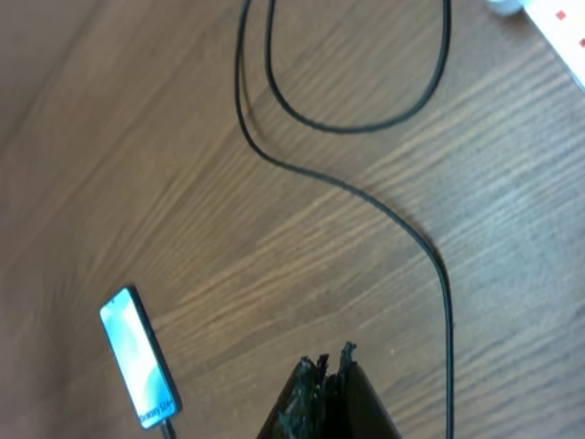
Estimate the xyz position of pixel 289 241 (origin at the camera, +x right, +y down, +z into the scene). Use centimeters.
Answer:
(-0.2, 2.1, 40.7)

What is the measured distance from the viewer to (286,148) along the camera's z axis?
40.5 centimetres

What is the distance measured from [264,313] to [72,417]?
1.318ft

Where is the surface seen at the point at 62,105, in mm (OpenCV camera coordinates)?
(-306, -154, 623)

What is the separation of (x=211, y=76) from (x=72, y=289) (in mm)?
365

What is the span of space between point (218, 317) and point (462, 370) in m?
0.25

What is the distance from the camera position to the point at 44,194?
2.175 feet

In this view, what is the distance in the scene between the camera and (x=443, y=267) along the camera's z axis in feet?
1.06

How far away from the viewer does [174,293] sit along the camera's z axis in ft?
1.65

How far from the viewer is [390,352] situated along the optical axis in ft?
1.15

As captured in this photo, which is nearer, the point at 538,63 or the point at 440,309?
the point at 538,63

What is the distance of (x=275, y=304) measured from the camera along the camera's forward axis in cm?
42.0

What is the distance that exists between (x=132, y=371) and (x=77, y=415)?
0.17 meters

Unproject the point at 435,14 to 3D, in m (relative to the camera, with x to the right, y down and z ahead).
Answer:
(0.107, -0.154, 0.319)

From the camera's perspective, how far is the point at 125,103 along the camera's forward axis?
543mm

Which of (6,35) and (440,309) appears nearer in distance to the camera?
(440,309)

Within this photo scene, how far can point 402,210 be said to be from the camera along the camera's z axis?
1.118 feet

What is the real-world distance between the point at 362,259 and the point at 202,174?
0.660ft

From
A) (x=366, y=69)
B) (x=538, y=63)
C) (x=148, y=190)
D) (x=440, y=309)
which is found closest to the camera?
(x=538, y=63)

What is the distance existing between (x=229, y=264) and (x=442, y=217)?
0.22 metres

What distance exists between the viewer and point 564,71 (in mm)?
270

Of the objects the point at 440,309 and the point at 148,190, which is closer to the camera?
the point at 440,309

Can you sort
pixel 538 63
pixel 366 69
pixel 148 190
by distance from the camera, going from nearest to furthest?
pixel 538 63 < pixel 366 69 < pixel 148 190
